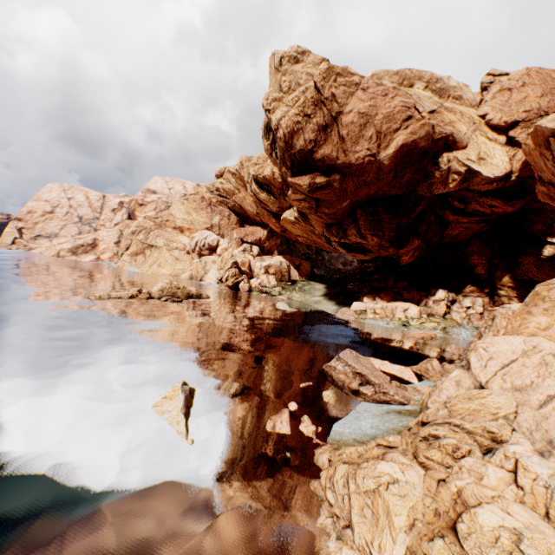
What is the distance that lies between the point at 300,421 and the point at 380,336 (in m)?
24.3

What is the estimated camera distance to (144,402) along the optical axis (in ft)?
42.8

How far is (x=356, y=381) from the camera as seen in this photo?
16.2 m

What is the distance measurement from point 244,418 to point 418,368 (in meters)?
16.5

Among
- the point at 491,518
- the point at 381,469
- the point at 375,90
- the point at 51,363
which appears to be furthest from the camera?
the point at 375,90

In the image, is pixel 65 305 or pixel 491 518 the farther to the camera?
pixel 65 305

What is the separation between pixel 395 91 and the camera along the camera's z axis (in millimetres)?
33344

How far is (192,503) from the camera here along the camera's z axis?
8.18m

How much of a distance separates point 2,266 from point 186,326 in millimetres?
47453

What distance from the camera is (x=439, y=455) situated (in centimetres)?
755

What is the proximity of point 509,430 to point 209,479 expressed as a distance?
9.02 m

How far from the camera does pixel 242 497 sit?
8617 mm

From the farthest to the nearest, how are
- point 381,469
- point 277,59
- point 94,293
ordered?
point 277,59
point 94,293
point 381,469

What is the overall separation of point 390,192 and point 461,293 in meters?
21.6

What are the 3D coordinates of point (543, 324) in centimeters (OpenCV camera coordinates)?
(1066, 190, 1113)

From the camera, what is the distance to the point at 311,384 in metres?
17.6

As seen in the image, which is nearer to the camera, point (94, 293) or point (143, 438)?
point (143, 438)

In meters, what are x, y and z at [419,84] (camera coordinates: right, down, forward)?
(21.71, -29.55, 42.50)

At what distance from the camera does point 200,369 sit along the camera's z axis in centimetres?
1758

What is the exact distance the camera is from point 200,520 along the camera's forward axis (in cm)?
769

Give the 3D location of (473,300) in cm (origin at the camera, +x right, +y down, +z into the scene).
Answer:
(3127, 367, 4438)

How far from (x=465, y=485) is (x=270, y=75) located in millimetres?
62024

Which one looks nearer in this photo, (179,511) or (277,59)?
(179,511)
